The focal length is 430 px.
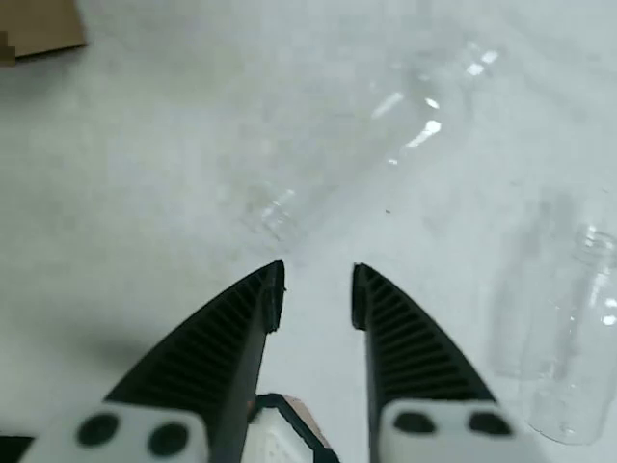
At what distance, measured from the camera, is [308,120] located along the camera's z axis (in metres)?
0.190

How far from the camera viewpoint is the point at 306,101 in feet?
0.610

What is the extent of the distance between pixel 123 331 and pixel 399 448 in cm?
21.9

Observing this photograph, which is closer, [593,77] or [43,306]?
[593,77]

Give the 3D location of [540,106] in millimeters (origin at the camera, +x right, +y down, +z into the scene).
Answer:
(95, -53, 185)

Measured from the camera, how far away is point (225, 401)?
0.275 ft

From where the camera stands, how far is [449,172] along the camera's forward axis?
0.657ft

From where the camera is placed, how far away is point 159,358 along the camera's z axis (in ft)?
0.306

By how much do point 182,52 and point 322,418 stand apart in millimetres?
220

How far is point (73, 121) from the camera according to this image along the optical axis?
0.646 ft

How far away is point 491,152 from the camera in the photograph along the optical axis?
0.641 ft

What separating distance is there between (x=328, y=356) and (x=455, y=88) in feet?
0.517

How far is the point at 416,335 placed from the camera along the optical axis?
0.334ft

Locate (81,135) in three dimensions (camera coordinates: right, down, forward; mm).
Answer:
(-108, -44, 200)

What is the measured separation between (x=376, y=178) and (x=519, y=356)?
133 millimetres

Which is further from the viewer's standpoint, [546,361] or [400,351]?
[546,361]

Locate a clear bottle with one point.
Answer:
(386, 136)

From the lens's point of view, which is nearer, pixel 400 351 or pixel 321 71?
pixel 400 351
